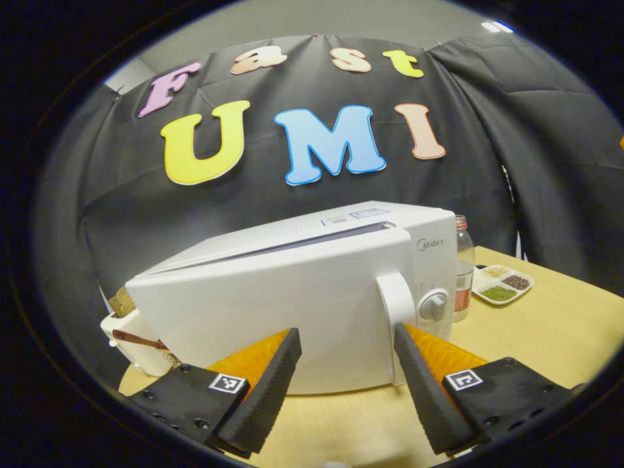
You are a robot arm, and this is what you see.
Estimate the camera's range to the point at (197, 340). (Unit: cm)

about 18.0 cm

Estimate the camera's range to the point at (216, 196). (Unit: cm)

about 60.6 cm

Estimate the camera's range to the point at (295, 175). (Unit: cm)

about 65.3 cm

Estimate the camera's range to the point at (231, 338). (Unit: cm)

about 17.5 cm

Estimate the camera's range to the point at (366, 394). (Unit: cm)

about 20.8 cm

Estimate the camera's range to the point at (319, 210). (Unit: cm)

about 67.5 cm

